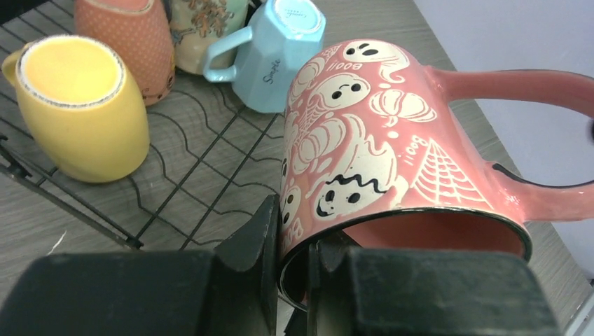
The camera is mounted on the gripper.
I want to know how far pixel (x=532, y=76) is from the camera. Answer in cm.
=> About 10.8 cm from the camera.
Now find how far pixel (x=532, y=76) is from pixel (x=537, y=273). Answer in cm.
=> 51.3 cm
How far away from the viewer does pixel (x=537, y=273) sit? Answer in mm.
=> Maybe 476 mm.
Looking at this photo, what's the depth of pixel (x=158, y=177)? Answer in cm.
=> Around 28.9 cm.
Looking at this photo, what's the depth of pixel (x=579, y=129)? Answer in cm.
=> The camera is 48.9 cm from pixel (x=579, y=129).
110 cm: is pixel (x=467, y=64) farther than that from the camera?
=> No
